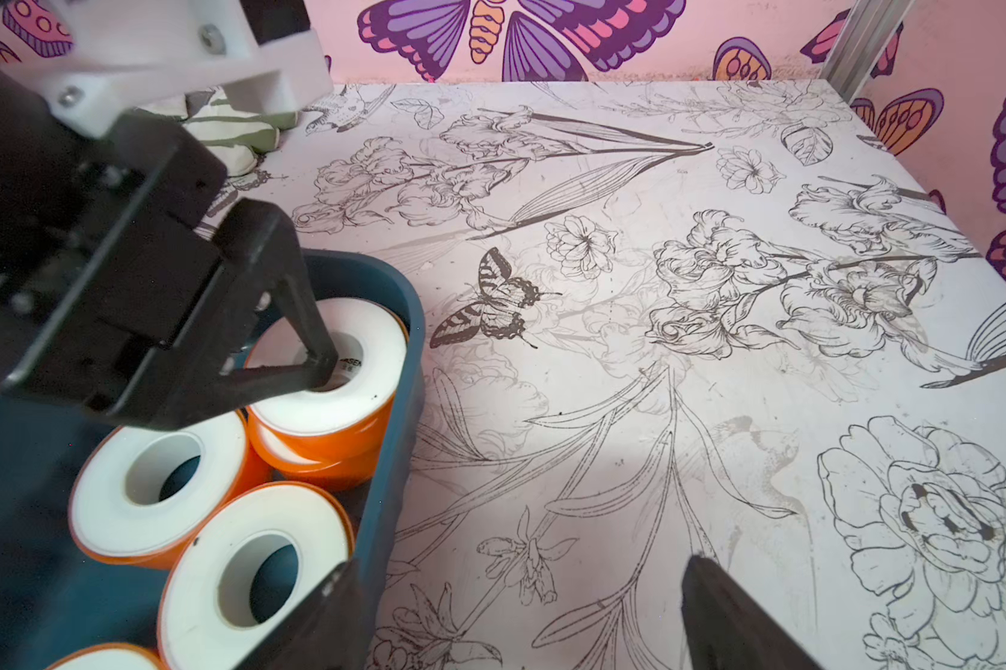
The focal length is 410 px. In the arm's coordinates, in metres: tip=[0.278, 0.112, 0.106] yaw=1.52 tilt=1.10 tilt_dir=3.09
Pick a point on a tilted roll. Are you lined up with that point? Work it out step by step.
Tilted roll: at (354, 349)
Where the gripper would land if it went straight down: (526, 628)
Error right in the image: about -0.080 m
Error up in the image: about 0.098 m
Image right, in the arm's axes = (cos(yaw), sin(yaw)) = (cos(1.52), sin(1.52)) = (0.051, 0.999)
Image up, in the arm's axes = (-sin(yaw), cos(yaw)) = (-0.999, 0.051)
Move = error right * image right + error up * image up = -0.080 * (0.051, 0.999) + 0.098 * (-0.999, 0.051) = (-0.102, -0.075) m
New position = tip + move = (0.278, 0.112) + (-0.102, -0.075) = (0.176, 0.037) m
Length of the move = sqrt((-0.102)^2 + (-0.075)^2) = 0.127 m
Lined up (within 0.02 m)? 0.127 >= 0.02, so no
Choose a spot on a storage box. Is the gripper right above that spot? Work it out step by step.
Storage box: at (392, 450)
Where the gripper would land if it went straight down: (526, 628)
Error right in the image: about -0.049 m
Error up in the image: about 0.046 m
Image right, in the arm's axes = (cos(yaw), sin(yaw)) = (cos(1.52), sin(1.52)) = (0.051, 0.999)
Image up, in the arm's axes = (-sin(yaw), cos(yaw)) = (-0.999, 0.051)
Move = error right * image right + error up * image up = -0.049 * (0.051, 0.999) + 0.046 * (-0.999, 0.051) = (-0.048, -0.047) m
New position = tip + move = (0.278, 0.112) + (-0.048, -0.047) = (0.230, 0.065) m
Length of the move = sqrt((-0.048)^2 + (-0.047)^2) = 0.067 m
Lined up (within 0.02 m)? 0.067 >= 0.02, so no
